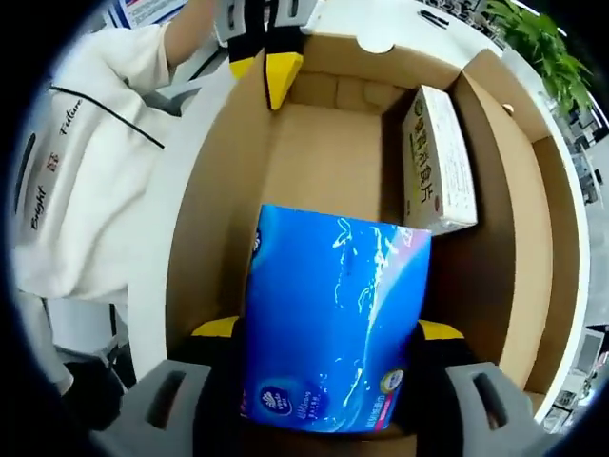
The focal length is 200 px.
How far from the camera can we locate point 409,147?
0.14m

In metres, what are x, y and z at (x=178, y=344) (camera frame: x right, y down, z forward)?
(-0.063, 0.049, 0.061)

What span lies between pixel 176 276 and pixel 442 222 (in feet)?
0.43

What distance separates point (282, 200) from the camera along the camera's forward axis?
157 mm

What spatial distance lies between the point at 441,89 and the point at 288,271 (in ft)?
0.61

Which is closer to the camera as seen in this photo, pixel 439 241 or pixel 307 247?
pixel 307 247

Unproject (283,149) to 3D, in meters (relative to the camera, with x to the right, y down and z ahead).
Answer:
(-0.034, -0.075, 0.166)

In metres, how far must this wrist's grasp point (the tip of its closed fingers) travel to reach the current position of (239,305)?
0.07

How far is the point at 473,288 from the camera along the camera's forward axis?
9.2cm

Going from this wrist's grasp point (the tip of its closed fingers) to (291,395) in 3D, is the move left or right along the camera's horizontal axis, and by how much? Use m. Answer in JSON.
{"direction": "left", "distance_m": 0.026}

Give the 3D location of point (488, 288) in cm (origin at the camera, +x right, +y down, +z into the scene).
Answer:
(9.3, 3.1, 7.9)

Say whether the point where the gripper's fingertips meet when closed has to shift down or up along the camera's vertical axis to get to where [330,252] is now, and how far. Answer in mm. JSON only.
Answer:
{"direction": "up", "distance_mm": 46}

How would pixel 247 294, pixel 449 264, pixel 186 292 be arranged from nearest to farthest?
pixel 186 292 → pixel 247 294 → pixel 449 264

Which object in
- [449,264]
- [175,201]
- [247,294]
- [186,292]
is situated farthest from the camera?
[175,201]

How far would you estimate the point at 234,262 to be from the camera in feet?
0.41

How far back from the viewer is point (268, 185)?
159 mm

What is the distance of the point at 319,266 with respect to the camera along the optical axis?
9.3 centimetres

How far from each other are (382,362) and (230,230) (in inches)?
4.47

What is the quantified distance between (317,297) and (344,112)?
178mm

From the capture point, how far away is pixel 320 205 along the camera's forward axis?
0.516 ft

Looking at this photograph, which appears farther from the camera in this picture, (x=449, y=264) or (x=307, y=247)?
(x=449, y=264)

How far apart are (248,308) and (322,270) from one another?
42 mm

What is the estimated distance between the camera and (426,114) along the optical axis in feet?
0.36

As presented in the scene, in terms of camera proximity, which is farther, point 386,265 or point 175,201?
point 175,201

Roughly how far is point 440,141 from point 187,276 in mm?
156

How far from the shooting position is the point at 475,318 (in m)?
0.08

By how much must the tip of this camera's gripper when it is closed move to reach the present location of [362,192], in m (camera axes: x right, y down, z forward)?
(0.022, -0.088, 0.034)
